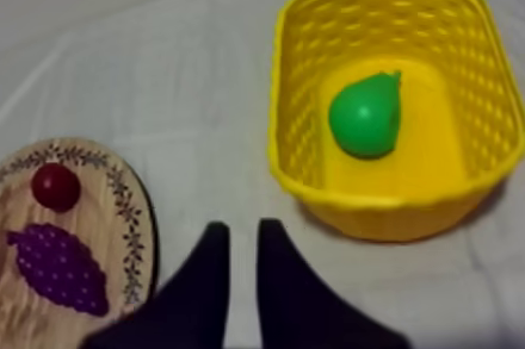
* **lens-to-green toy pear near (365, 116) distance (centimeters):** 38.1
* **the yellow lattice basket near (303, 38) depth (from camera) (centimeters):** 41.8
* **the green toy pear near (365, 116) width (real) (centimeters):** 6.3
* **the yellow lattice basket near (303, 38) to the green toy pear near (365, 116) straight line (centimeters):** 9.4
